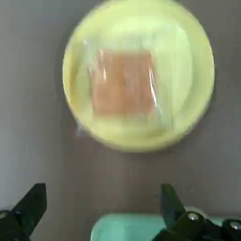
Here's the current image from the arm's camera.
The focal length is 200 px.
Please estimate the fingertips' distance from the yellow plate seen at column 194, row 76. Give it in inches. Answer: 6.9
